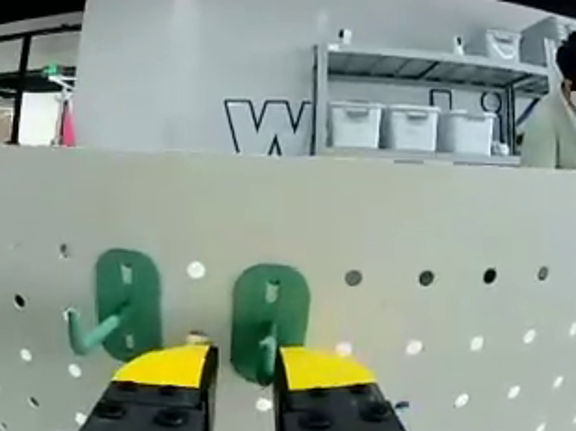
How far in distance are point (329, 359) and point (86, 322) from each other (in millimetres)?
88

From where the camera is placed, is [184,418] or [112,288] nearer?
[184,418]

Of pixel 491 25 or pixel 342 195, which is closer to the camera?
pixel 342 195

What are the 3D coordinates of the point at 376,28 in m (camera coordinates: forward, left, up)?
(2.530, -0.662, 1.299)

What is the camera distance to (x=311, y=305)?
0.416 feet

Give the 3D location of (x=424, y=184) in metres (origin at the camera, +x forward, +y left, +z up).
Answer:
(0.122, -0.044, 0.009)

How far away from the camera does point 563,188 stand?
0.403ft

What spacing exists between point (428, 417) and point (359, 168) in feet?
0.328

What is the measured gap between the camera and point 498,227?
0.124 m

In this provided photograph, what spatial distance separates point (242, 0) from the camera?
2510 mm

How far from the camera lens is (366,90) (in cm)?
256.8

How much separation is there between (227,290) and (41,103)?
12.781ft

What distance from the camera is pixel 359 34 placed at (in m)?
2.536

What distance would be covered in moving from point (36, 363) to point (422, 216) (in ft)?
0.522

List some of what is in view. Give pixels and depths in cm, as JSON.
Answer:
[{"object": "pegboard", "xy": [513, 318], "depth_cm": 12.8}]

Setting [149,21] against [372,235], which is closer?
[372,235]

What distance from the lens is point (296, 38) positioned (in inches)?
100.05

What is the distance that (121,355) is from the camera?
130mm
